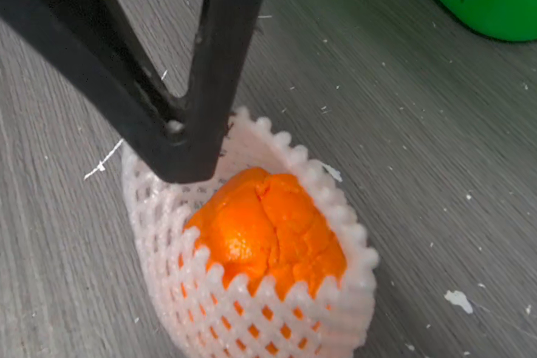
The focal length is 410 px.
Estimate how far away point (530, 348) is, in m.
0.159
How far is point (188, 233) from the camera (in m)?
0.127
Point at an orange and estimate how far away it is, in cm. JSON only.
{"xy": [265, 228], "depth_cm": 12.1}
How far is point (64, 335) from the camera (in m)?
0.171
